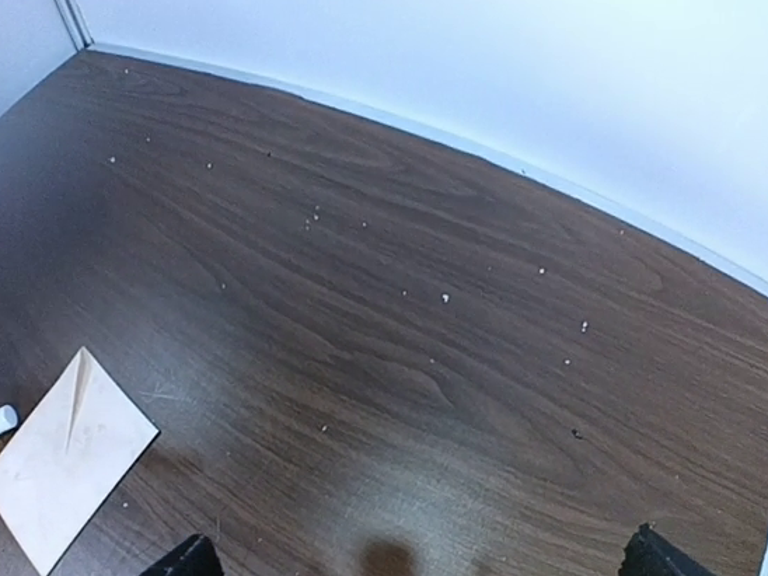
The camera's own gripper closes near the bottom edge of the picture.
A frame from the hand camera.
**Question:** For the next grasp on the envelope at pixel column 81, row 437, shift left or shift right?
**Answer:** Left.

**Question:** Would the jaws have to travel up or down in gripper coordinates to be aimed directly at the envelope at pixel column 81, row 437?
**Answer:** Down.

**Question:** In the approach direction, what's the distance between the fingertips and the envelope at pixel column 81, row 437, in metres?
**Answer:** Approx. 0.173 metres.

